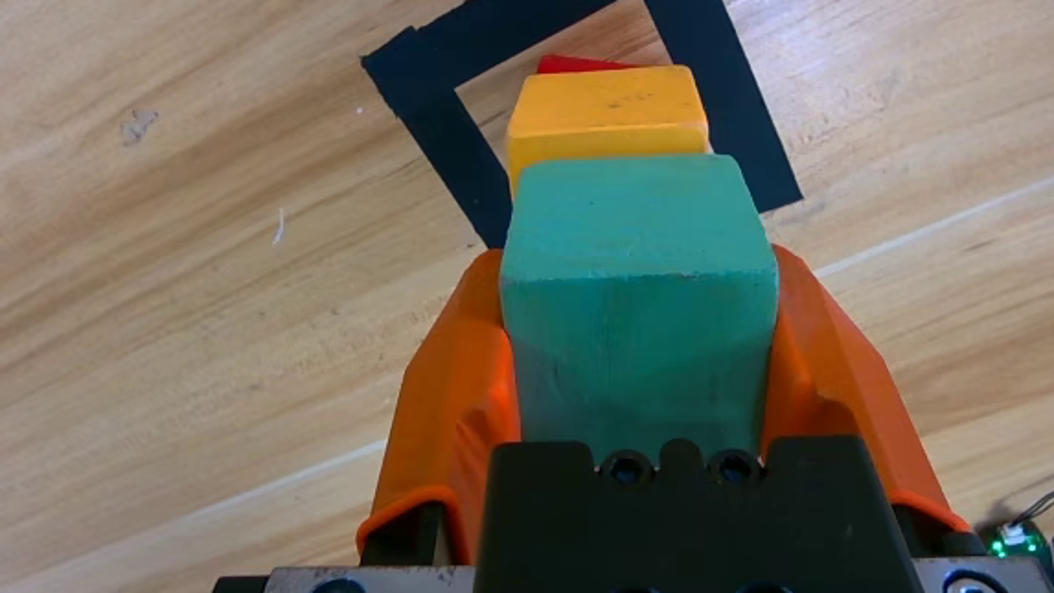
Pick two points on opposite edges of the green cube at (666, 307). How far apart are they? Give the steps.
True size ≈ 4.1 cm
Edge pixels: (505, 315), (779, 302)
Size in the image = √((779 - 505)² + (315 - 302)²) = 274 px
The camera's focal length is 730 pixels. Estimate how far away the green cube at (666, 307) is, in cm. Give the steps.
Distance = focal length · true size / size in the image = 730 · 4.1 / 274 = 10.9 cm
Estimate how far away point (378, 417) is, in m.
0.28
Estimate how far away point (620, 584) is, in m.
0.07
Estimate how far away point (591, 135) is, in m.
0.14
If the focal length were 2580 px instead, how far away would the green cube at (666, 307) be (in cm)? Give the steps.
Distance = focal length · true size / size in the image = 2580 · 4.1 / 274 = 38.6 cm
